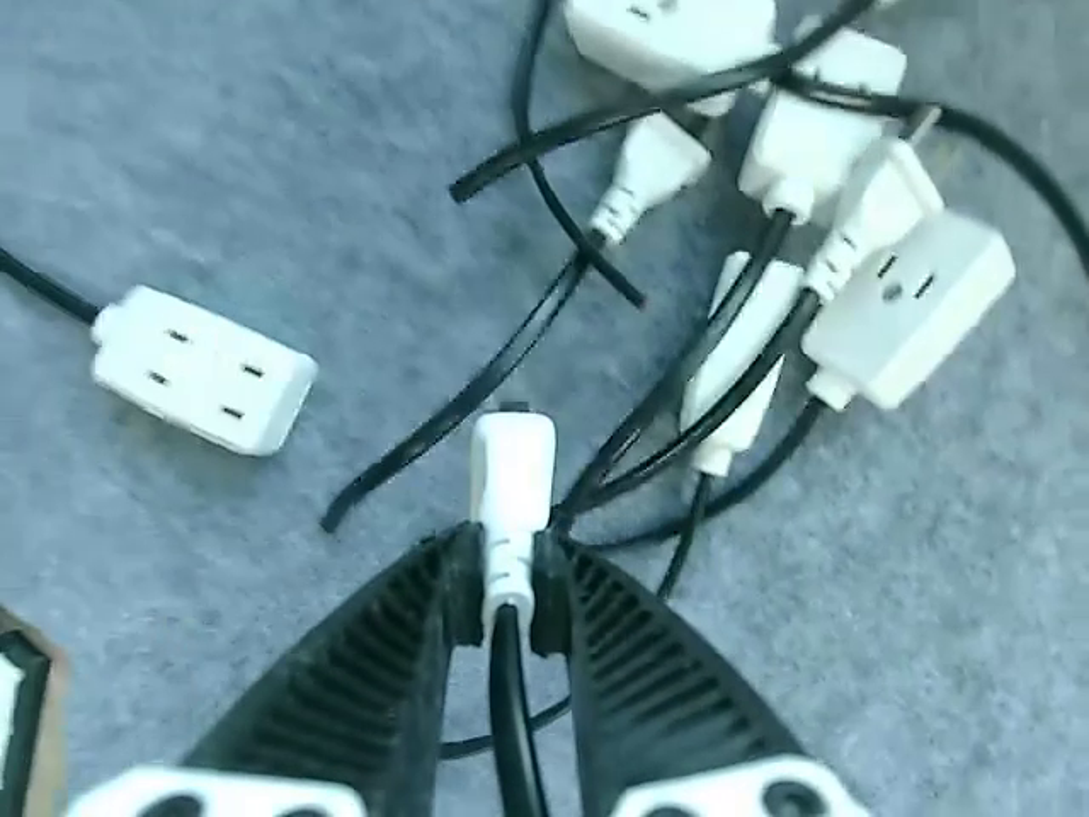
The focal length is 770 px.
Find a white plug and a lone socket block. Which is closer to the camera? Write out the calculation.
White plug: pixel (513, 468), depth ≈ 13.4 cm
Lone socket block: pixel (205, 368), depth ≈ 20.2 cm
Compare the depths: 13.4 < 20.2
Answer: white plug
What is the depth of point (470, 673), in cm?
22.1
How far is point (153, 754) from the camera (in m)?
0.22
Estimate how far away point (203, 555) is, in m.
0.22
